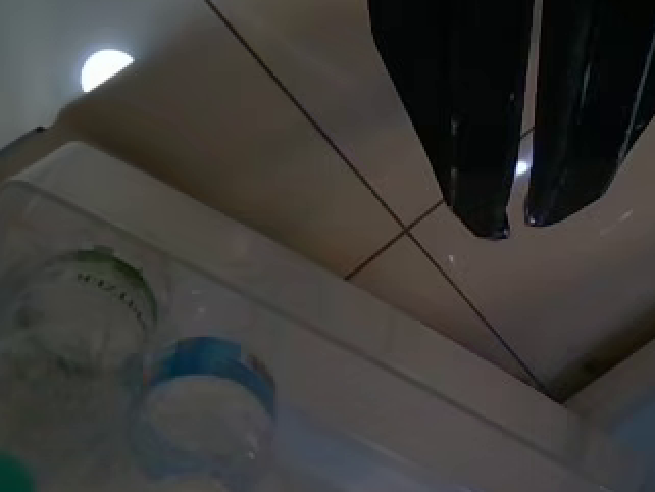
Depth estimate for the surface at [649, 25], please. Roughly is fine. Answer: 0.07 metres
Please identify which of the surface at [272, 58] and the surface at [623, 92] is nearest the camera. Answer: The surface at [623, 92]
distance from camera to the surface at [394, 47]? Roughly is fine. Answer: 0.08 metres
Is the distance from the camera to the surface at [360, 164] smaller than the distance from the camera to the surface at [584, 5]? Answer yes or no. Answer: No
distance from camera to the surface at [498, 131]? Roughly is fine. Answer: 0.08 metres
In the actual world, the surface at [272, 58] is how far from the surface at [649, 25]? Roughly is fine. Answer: 0.51 metres
